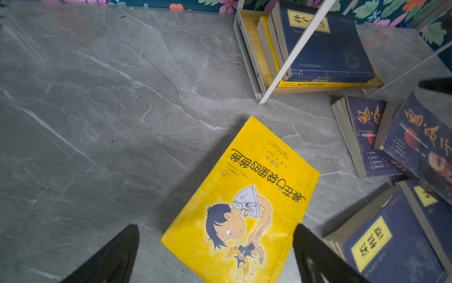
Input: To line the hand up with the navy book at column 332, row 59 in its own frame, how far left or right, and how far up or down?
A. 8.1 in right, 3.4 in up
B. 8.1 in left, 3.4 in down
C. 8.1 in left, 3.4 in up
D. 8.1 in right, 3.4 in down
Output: A.
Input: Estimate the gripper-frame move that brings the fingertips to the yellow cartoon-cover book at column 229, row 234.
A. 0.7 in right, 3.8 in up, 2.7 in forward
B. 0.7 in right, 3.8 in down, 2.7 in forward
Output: B.
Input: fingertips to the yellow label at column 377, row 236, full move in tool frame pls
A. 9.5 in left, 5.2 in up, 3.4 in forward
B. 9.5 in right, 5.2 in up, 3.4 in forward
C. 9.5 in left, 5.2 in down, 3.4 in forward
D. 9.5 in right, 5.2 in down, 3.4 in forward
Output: D.
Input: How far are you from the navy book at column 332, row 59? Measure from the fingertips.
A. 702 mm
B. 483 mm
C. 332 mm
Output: C.
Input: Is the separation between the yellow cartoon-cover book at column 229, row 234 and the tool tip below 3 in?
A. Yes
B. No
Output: B.
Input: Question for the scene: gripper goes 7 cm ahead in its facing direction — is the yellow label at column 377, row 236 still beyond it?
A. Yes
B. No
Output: A.
